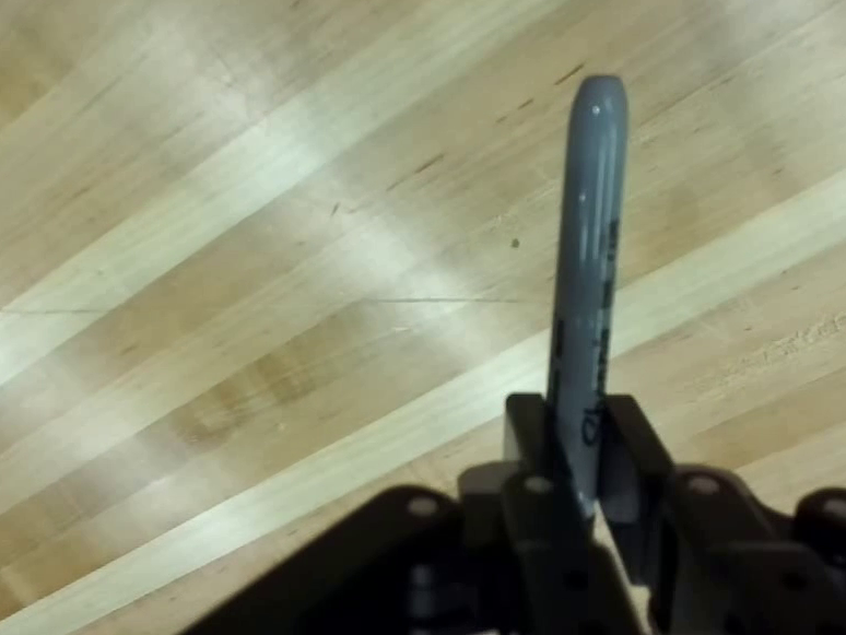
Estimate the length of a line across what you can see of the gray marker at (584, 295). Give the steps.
Actual span: about 1.1 cm
Endpoints: (555, 293), (612, 298)
Span in pixels = sqrt((612 - 555)^2 + (298 - 293)^2) = 57 px
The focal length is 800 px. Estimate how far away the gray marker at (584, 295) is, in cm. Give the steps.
Depth = focal length * actual span / span in pixels = 800 * 1.1 / 57 = 15.4 cm
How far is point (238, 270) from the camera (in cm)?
31.6
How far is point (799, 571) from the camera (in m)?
0.098
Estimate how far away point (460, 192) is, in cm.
29.6
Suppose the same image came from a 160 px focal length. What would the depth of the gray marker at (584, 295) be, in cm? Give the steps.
Depth = focal length * actual span / span in pixels = 160 * 1.1 / 57 = 3.1 cm
